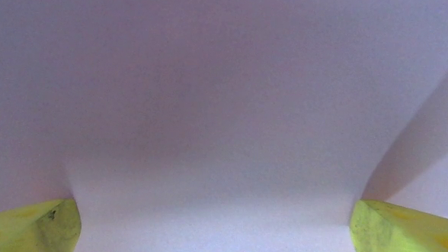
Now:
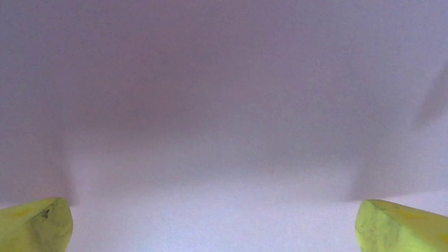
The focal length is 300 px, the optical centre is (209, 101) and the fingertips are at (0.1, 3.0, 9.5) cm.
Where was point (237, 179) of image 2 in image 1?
[248, 204]
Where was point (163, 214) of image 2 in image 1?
[168, 237]
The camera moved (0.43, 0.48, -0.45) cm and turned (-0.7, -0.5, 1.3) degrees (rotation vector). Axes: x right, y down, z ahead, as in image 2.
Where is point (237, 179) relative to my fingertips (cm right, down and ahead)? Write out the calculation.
In image 1: (248, 204)
Lens distortion: small
With the camera's turn undone = (248, 204) rotated by (0.7, 0.5, -1.3) degrees = (253, 199)
Parallax in y = 199 - 179 = 20 px
Pixels from centre = 199 - 101 = 98 px
Depth = (focal length * move down - pixels from centre * move ahead) / parallax = (300 * 0.48 - 98 * (-0.45)) / 20 = (144 - (-44.1)) / 20 = 188.1 / 20 = 9.4 cm
Right of the camera = (x - centre x) * depth / focal length = (237 - 209) * 9.4 / 300 = 0.9 cm
Down from the camera = (y - centre y) * depth / focal length = (179 - 101) * 9.4 / 300 = 2.4 cm
From the fingertips = (right, down, depth) - fingertips = (0.9, 2.4, 9.4) - (0.1, 3.0, 9.5) = (0.8, -0.6, -0.1) cm
Between the fingers? yes
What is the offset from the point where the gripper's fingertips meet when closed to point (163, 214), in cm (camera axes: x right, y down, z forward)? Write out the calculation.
In image 1: (168, 237)
Lens distortion: small
With the camera's turn undone = (168, 237) rotated by (0.7, 0.5, -1.3) degrees = (174, 233)
Parallax in y = 233 - 214 = 19 px
Pixels from centre = 233 - 101 = 132 px
Depth = (focal length * move down - pixels from centre * move ahead) / parallax = (300 * 0.48 - 132 * (-0.45)) / 19 = (144 - (-59.4)) / 19 = 203.4 / 19 = 10.7 cm
Right of the camera = (x - centre x) * depth / focal length = (163 - 209) * 10.7 / 300 = -1.6 cm
Down from the camera = (y - centre y) * depth / focal length = (214 - 101) * 10.7 / 300 = 4.0 cm
From the fingertips = (right, down, depth) - fingertips = (-1.6, 4.0, 10.7) - (0.1, 3.0, 9.5) = (-1.7, 1.0, 1.2) cm
Between the fingers? maybe
